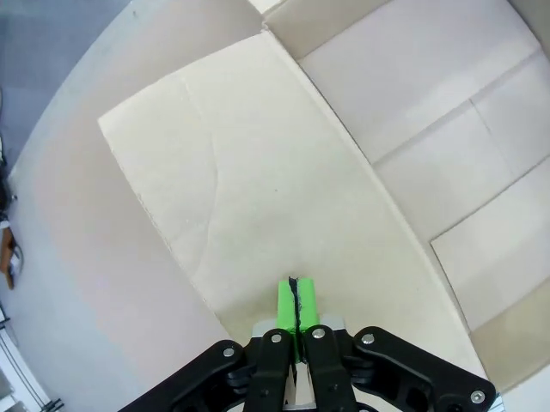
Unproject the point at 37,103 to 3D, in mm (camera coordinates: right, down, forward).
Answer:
(-1612, -725, 1609)

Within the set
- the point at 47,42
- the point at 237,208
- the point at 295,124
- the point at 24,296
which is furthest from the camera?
the point at 24,296

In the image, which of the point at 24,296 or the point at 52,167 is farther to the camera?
the point at 24,296

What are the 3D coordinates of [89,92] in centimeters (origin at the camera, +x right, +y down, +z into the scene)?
(-101.7, -65.1, 144.0)

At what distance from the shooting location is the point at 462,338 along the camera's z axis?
0.617 feet

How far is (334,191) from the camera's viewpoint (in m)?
0.181

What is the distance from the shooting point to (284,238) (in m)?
0.166

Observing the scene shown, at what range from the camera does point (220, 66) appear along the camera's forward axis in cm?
17.4

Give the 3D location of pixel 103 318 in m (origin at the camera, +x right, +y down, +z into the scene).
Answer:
(-1.051, 0.683, 1.657)

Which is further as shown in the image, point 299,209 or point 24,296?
point 24,296

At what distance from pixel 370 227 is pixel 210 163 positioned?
0.102 meters

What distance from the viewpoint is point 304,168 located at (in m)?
0.178

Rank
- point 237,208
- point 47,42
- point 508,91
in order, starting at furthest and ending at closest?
point 47,42 → point 508,91 → point 237,208

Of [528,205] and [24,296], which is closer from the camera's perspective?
[528,205]

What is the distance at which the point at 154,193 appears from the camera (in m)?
0.145

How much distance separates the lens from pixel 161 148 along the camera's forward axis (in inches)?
5.90

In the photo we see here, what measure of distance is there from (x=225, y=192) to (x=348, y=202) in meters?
0.074

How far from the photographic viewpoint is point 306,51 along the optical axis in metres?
0.268

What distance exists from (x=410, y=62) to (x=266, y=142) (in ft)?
0.612

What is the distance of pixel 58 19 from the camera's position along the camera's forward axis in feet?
4.841

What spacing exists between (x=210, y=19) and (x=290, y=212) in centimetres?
26.6

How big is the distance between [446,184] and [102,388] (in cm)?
255.8

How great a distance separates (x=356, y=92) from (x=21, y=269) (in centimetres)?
278.2
